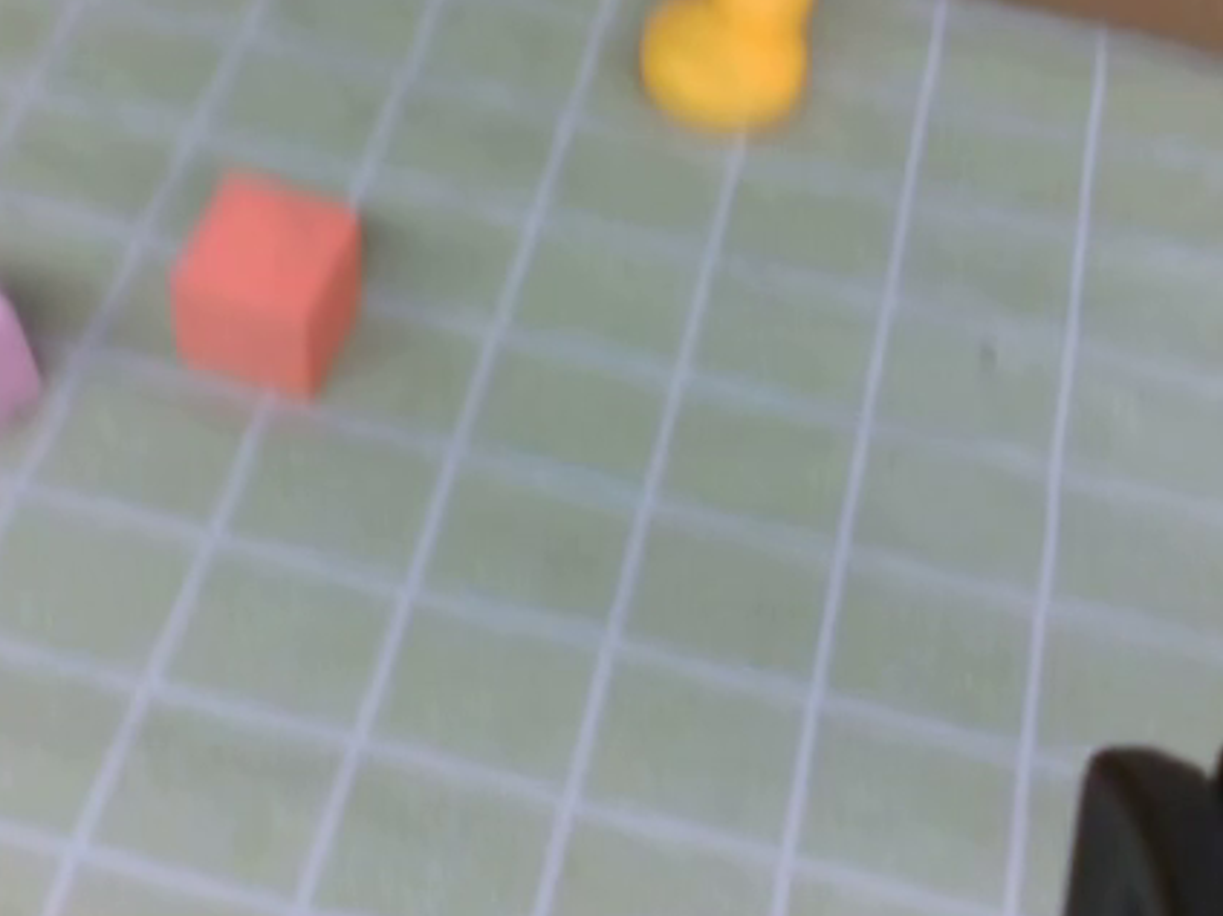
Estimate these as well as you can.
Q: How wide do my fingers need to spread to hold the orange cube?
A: Approximately 1.8 in.
